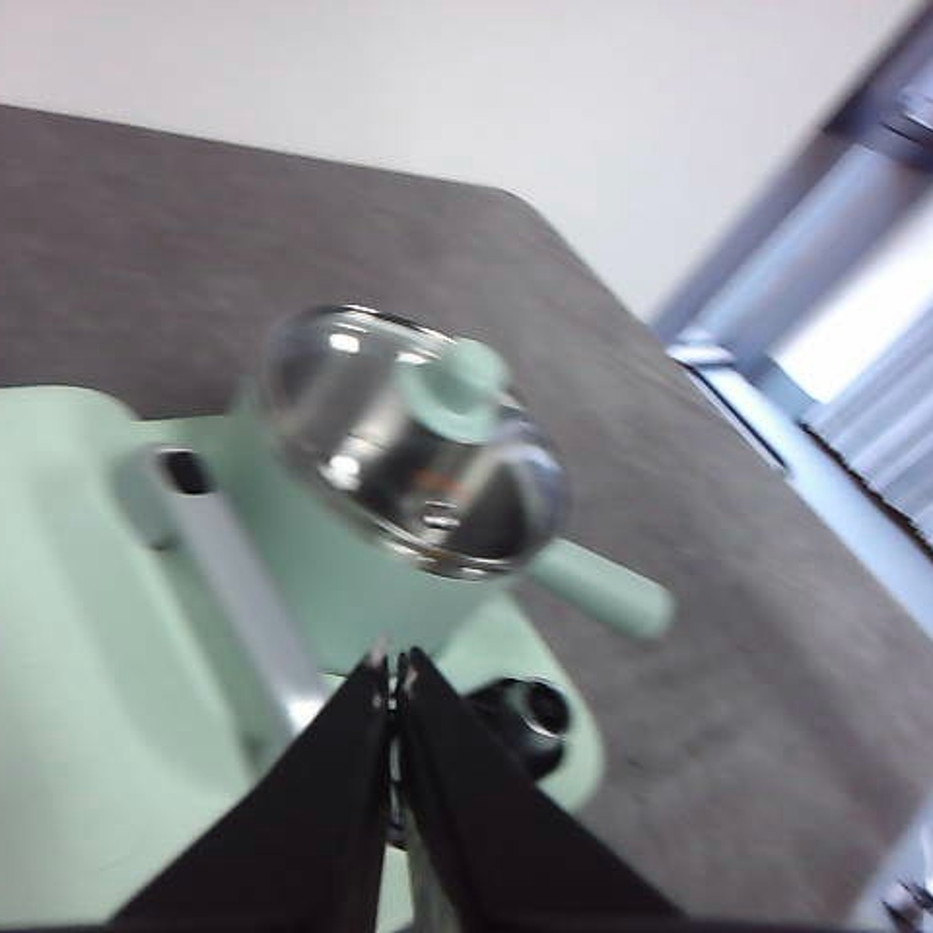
Please estimate the fingertips' distance from the lid. A rough figure will do. Spell it out. -> Two hundred sixty-one millimetres
